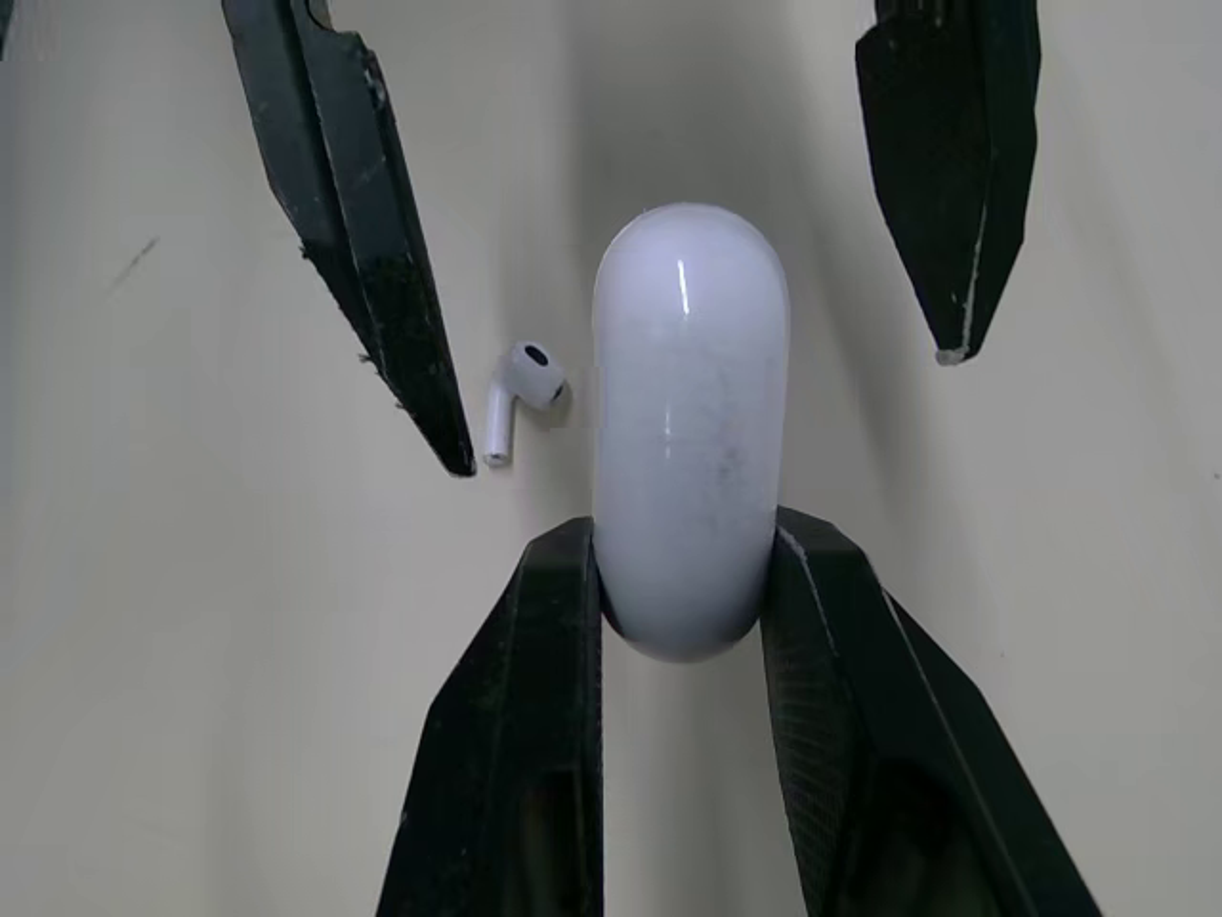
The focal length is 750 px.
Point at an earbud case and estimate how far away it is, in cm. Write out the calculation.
Pixel: (686, 421)
Opposite edges: (682, 660), (693, 205)
Size in pixels = √((693 - 682)² + (660 - 205)²) = 455 px
True size ≈ 5.0 cm
Distance from the camera = focal length · true size / size in pixels = 750 · 5.0 / 455 = 8.2 cm
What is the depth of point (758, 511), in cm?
8.0
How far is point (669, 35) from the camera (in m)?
0.206
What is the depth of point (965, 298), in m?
0.101
